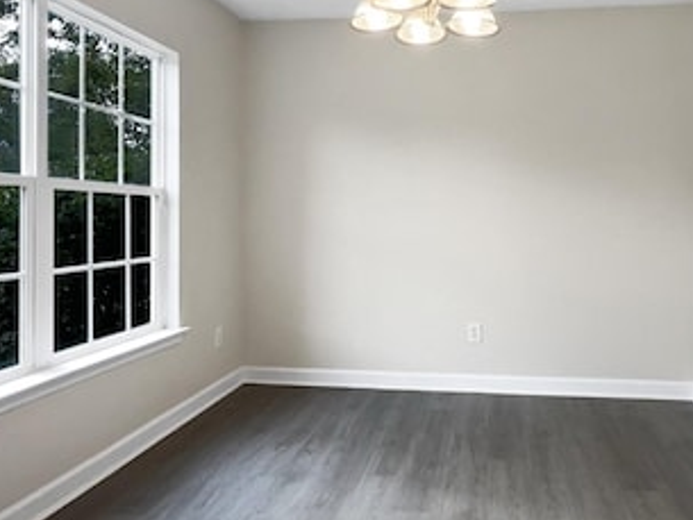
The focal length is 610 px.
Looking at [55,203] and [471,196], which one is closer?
[55,203]

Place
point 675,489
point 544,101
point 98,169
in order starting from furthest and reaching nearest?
point 544,101, point 98,169, point 675,489

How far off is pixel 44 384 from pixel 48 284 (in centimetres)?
43

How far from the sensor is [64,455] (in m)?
2.83

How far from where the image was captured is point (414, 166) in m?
4.24

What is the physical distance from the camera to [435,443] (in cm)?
333

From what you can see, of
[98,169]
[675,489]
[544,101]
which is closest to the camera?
[675,489]

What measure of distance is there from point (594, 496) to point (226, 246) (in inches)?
110

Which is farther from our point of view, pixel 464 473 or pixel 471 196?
pixel 471 196

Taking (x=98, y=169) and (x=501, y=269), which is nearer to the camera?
(x=98, y=169)

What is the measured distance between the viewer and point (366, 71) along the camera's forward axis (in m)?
4.28

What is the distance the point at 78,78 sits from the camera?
9.89ft

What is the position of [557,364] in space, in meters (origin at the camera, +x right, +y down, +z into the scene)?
(1.46, 0.71, 4.10)

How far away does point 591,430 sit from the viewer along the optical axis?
3444 mm

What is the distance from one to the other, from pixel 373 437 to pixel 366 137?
2031 mm

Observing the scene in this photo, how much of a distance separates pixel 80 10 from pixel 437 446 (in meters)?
2.75

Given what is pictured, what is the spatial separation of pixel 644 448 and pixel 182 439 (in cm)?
247

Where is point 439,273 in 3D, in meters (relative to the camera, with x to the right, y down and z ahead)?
(0.67, 0.09, 4.25)

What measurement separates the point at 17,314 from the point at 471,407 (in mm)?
2560

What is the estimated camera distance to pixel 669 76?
3.79 meters

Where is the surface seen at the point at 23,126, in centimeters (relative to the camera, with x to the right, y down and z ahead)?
(-131, -57, 270)

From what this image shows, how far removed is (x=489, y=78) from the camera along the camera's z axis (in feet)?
13.4

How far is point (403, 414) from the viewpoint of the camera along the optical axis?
383cm
